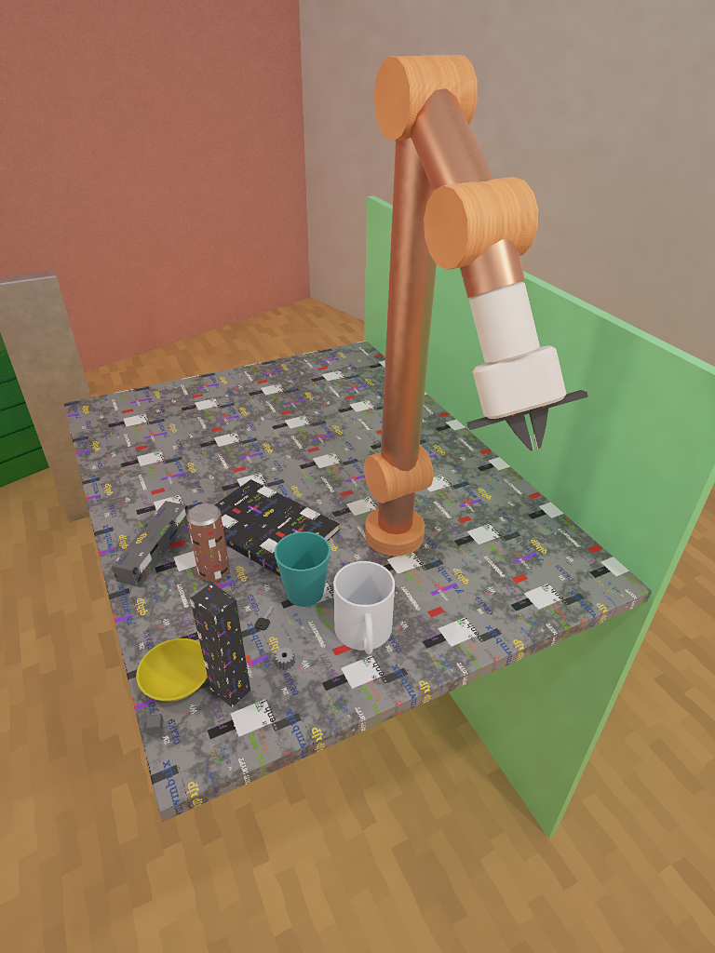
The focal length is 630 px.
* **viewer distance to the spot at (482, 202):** 619mm
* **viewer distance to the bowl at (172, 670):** 912mm
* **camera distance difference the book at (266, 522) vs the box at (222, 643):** 363mm
